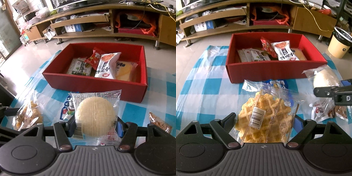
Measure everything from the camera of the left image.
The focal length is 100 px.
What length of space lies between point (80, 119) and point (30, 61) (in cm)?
141.2

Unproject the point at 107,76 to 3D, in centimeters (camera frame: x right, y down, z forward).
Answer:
(4.7, -2.9, 24.5)

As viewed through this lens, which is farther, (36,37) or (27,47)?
(27,47)

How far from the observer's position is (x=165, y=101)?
208 millimetres

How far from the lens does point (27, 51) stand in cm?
152.9

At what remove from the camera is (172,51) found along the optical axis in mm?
659

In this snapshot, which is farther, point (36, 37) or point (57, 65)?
point (36, 37)

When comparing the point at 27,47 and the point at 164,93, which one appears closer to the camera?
the point at 164,93

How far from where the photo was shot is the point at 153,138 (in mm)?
55

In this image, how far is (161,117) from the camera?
18.8 centimetres

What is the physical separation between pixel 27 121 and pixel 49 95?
16.5 centimetres

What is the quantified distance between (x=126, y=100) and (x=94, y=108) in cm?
14.9

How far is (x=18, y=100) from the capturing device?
35.1 cm

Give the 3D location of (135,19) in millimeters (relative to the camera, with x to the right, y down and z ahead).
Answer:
(388, -596, 641)

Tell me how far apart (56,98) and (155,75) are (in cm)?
31.9

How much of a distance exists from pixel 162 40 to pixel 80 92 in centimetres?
76.4

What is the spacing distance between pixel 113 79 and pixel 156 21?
2.878ft

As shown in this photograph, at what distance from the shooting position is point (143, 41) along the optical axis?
0.816 metres

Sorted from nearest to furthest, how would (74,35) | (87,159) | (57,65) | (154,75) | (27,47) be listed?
(87,159), (154,75), (57,65), (74,35), (27,47)

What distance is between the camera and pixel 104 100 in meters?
0.124

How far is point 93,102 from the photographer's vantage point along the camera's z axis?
0.404 feet

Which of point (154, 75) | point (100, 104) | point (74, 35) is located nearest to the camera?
point (100, 104)

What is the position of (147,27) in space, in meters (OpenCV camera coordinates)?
(0.473, -0.508, 0.607)
